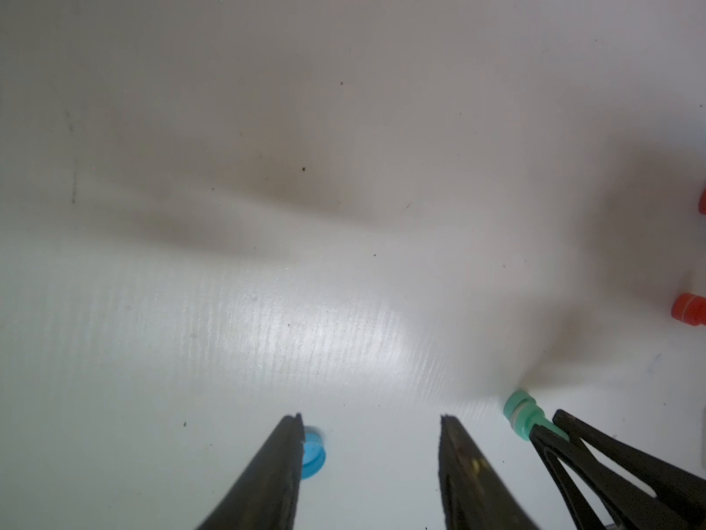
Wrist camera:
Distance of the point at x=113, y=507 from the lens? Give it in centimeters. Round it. 16cm
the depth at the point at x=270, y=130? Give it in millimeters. 130mm
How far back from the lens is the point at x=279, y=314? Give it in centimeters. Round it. 15cm
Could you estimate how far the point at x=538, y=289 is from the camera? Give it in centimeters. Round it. 20cm
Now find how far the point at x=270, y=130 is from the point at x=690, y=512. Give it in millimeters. 277mm
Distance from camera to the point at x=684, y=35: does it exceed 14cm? Yes
